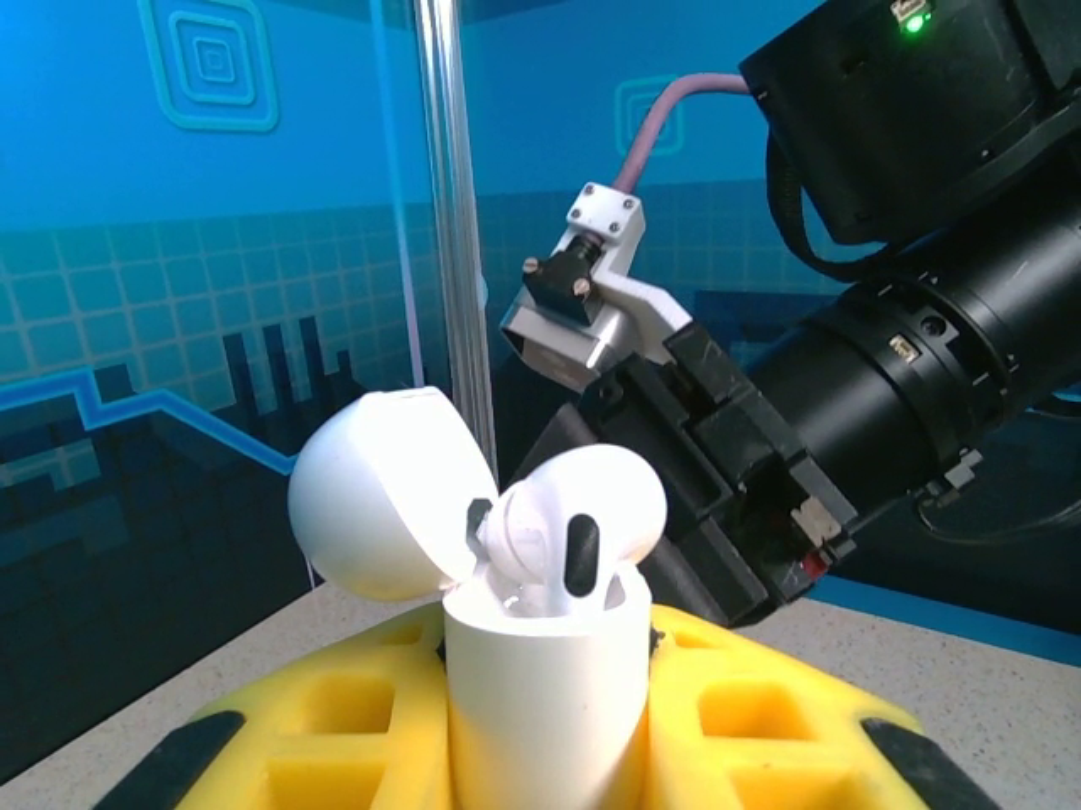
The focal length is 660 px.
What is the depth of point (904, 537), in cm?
65.1
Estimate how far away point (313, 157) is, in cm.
67.1
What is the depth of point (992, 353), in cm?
15.9
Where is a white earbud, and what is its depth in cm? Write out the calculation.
Pixel: (586, 515)
Opposite edges: (531, 476), (619, 564)
Apparent size = √((619 − 531)² + (564 − 476)²) = 124 px
Real size ≈ 1.3 cm
Depth = focal length × real size / apparent size = 660 × 1.3 / 124 = 6.9 cm
